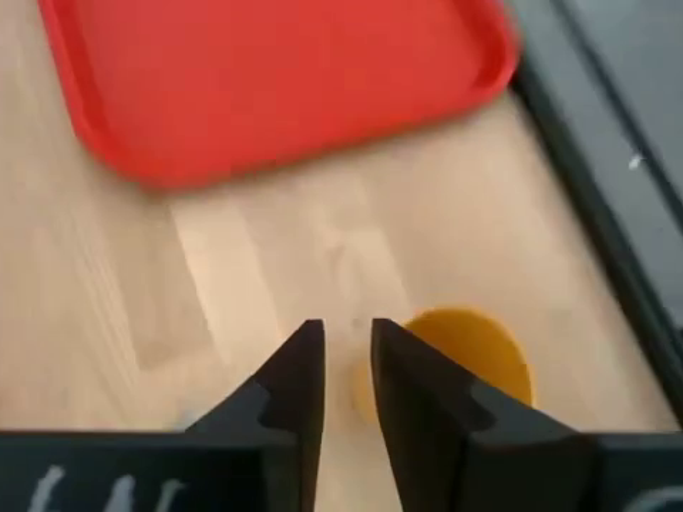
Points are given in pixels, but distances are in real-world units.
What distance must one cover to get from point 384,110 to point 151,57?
0.589ft

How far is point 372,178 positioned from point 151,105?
16.8 cm

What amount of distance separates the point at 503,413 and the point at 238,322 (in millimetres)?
250

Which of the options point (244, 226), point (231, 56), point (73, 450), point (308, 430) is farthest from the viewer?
point (231, 56)

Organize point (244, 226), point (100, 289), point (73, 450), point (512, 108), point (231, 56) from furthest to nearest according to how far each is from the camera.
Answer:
point (512, 108), point (231, 56), point (244, 226), point (100, 289), point (73, 450)

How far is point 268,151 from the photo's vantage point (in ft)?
1.020

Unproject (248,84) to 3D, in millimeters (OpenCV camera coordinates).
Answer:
(-70, -129, 340)

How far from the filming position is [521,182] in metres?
0.375

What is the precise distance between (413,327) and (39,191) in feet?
0.835

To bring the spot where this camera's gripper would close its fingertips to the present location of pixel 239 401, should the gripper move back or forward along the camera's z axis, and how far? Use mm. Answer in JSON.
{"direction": "back", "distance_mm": 45}

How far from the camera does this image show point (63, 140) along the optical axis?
300 millimetres

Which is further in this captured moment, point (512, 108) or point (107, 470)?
point (512, 108)

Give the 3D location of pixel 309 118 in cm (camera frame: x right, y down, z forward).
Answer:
(-2.5, -10.3, 34.4)

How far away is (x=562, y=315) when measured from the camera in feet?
1.155

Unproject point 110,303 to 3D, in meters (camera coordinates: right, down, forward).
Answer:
(-0.148, 0.030, 0.281)

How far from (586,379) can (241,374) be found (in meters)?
0.245

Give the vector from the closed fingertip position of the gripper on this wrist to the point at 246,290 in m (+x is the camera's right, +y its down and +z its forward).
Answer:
(-0.064, 0.004, 0.194)

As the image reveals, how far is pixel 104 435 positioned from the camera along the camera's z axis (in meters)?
0.034

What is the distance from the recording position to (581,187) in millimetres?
373

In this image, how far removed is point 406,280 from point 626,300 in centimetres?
17.1

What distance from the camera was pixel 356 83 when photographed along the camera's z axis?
0.362 meters

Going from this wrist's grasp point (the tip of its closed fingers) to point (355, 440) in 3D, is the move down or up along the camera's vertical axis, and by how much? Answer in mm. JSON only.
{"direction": "down", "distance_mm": 99}

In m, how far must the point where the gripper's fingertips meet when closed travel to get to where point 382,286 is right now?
0.218

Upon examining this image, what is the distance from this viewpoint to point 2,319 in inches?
10.35

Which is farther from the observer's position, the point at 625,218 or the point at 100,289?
the point at 625,218

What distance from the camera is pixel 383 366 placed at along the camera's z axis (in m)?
0.092

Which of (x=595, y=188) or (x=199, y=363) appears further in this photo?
(x=595, y=188)
